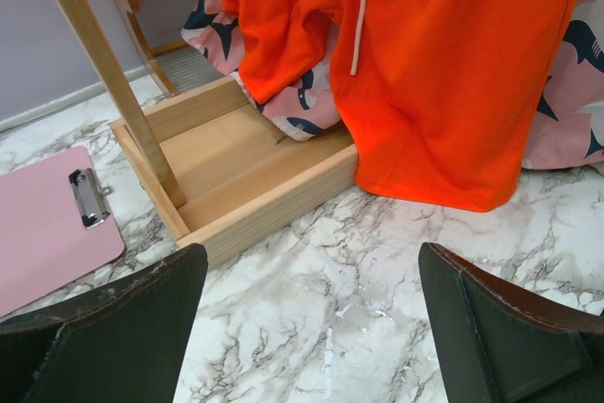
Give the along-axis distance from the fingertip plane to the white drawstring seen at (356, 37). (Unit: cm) 34.1 cm.
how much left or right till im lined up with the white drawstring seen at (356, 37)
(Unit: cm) 3.9 cm right.
